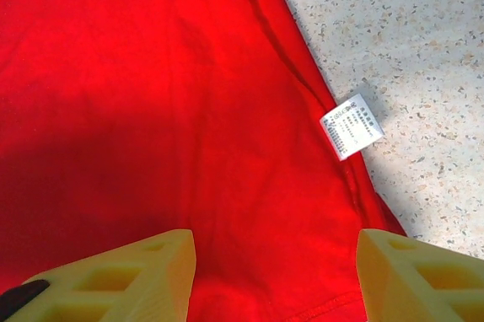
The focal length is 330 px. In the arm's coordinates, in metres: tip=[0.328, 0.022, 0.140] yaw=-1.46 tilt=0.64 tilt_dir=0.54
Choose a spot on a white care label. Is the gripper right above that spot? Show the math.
White care label: pixel (352, 126)
Going straight down, the gripper lands at: (333, 197)
Error right in the picture ≈ 0.015 m
Error up in the picture ≈ 0.045 m
Picture right, in the arm's axes = (cos(yaw), sin(yaw)) = (cos(-1.46), sin(-1.46)) = (0.111, -0.994)
Picture up, in the arm's axes = (-sin(yaw), cos(yaw)) = (0.994, 0.111)
Move = error right × picture right + error up × picture up = 0.015 × (0.111, -0.994) + 0.045 × (0.994, 0.111) = (0.046, -0.010) m
Target = tip + move = (0.328, 0.022) + (0.046, -0.010) = (0.374, 0.012) m
Distance to move = √(0.046² + (-0.010)²) = 0.047 m
Lined up (within 0.02 m)? 0.047 ≥ 0.02, so no
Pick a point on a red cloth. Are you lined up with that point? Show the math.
Red cloth: pixel (152, 69)
Going straight down, the gripper lands at: (333, 197)
Error right in the picture ≈ -0.142 m
Error up in the picture ≈ 0.098 m
Picture right, in the arm's axes = (cos(yaw), sin(yaw)) = (cos(-1.46), sin(-1.46)) = (0.111, -0.994)
Picture up, in the arm's axes = (-sin(yaw), cos(yaw)) = (0.994, 0.111)
Move = error right × picture right + error up × picture up = -0.142 × (0.111, -0.994) + 0.098 × (0.994, 0.111) = (0.082, 0.152) m
Target = tip + move = (0.328, 0.022) + (0.082, 0.152) = (0.410, 0.174) m
Distance to move = √(0.082² + 0.152²) = 0.173 m
Lined up (within 0.02 m)? 0.173 ≥ 0.02, so no
